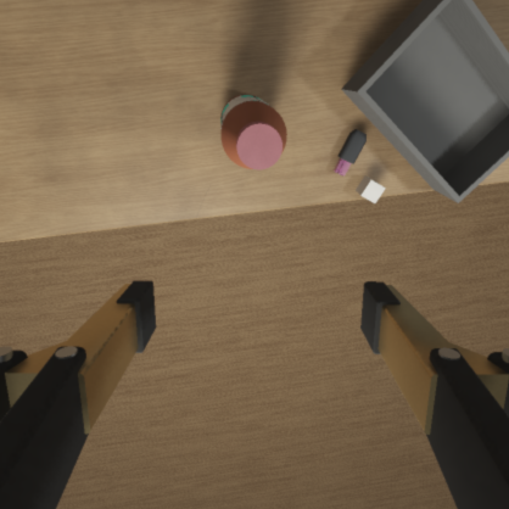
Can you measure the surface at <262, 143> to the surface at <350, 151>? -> About 17 centimeters
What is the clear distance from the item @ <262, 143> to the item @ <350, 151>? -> About 8 centimeters
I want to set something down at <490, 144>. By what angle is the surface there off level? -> About 90 deg
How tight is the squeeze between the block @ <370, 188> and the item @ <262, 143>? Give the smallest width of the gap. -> About 11 centimeters
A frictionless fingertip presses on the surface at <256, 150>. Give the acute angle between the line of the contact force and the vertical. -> About 0 deg
